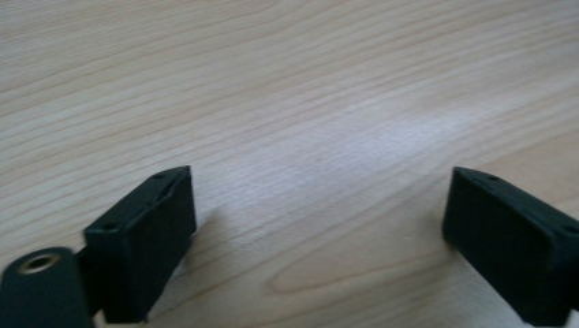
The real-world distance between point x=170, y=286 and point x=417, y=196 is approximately 9 cm.
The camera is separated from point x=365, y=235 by 10 cm.
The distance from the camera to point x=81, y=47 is 15 cm.
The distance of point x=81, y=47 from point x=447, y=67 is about 18 cm.
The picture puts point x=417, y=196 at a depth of 11 cm.
